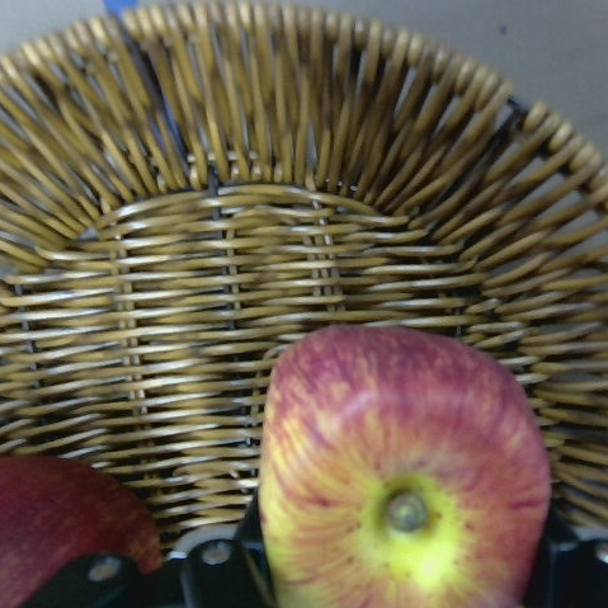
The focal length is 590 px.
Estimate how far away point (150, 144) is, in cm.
17.4
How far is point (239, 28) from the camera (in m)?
0.144
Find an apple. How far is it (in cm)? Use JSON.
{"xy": [405, 479], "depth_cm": 11.1}
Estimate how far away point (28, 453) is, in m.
0.200
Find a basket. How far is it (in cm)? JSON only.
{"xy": [171, 189], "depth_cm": 18.8}
